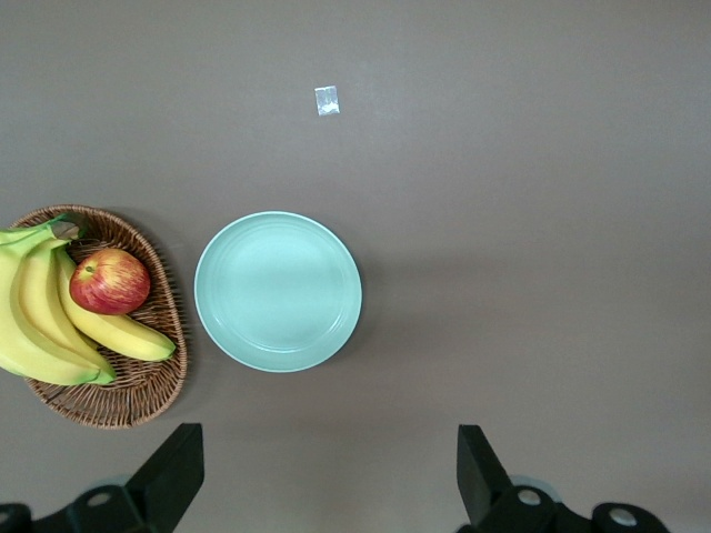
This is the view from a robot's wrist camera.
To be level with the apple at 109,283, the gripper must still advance 29.6cm.
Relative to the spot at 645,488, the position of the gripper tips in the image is higher.
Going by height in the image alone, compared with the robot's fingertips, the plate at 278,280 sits higher.
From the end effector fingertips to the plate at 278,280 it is 37.9cm.
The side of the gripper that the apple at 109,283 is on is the left.
